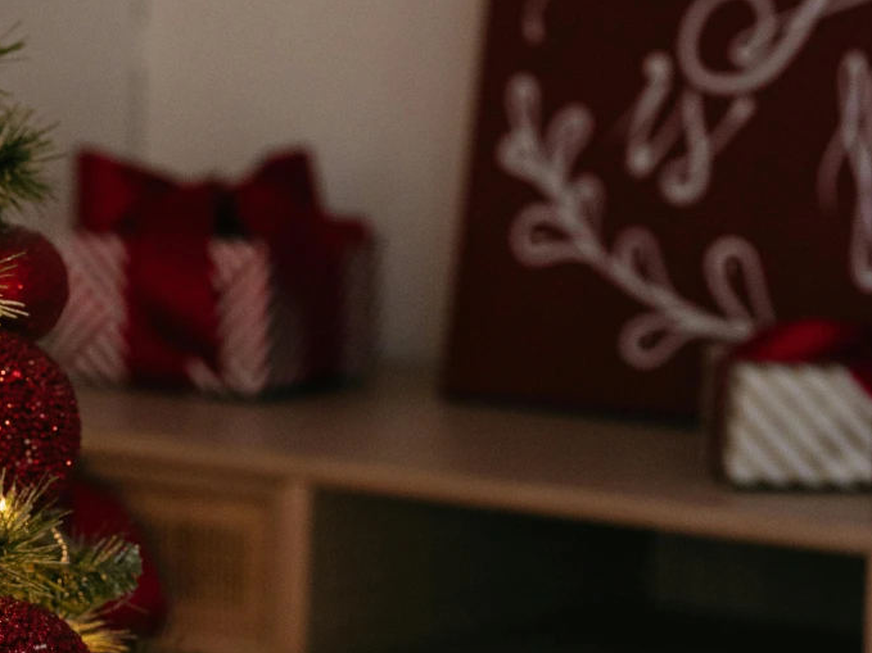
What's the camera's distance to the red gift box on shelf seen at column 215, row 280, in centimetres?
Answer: 314.6 cm
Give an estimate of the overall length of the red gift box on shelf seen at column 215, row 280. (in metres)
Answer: 0.194 m
